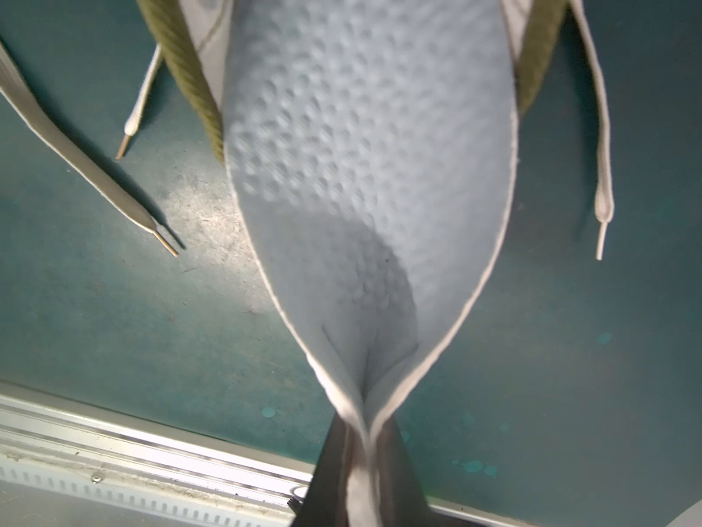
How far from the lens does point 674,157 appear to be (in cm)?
15.5

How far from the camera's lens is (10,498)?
0.322m

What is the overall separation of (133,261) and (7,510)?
376 millimetres

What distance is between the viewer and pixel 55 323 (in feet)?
0.719

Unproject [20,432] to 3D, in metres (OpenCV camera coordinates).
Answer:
(-0.302, 0.144, 0.272)

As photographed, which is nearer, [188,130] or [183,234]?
[188,130]

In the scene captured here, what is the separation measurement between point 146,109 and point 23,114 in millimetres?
59

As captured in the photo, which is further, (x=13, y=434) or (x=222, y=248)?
(x=13, y=434)

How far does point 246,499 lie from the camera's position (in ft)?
0.994

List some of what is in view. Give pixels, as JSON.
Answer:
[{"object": "insole", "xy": [370, 182]}]

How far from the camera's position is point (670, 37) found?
0.439ft

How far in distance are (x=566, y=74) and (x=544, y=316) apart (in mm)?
134

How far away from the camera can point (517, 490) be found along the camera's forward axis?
287 millimetres

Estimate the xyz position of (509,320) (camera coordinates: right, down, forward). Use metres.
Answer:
(0.108, 0.036, 0.202)

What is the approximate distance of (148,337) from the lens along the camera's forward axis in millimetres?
221

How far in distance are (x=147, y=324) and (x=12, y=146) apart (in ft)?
0.400

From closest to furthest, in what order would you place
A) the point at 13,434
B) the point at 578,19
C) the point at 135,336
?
1. the point at 578,19
2. the point at 135,336
3. the point at 13,434

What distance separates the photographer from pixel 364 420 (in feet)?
0.258
